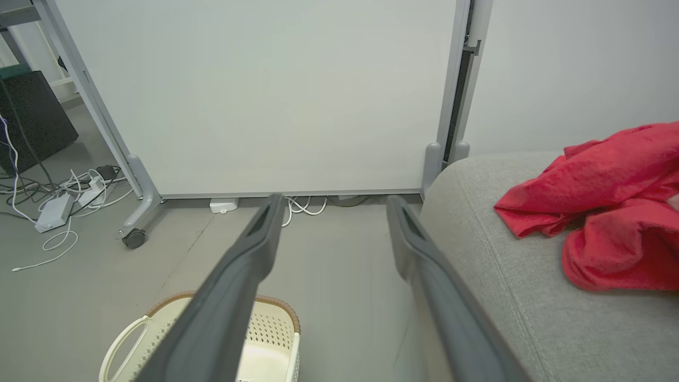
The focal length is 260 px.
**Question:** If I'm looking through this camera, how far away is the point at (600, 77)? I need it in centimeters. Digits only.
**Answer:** 61.0

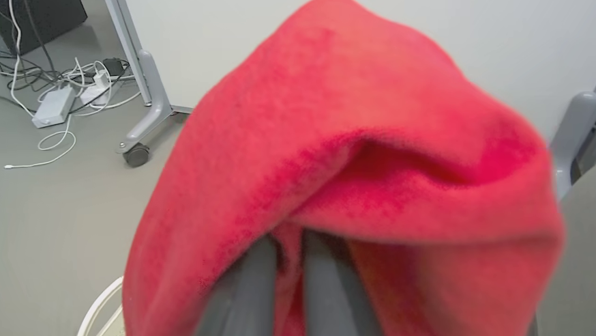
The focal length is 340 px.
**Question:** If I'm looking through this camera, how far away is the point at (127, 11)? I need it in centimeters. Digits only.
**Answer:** 78.9

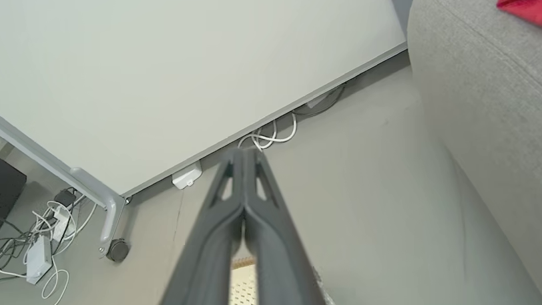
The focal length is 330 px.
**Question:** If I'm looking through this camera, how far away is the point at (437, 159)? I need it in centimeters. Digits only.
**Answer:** 63.6

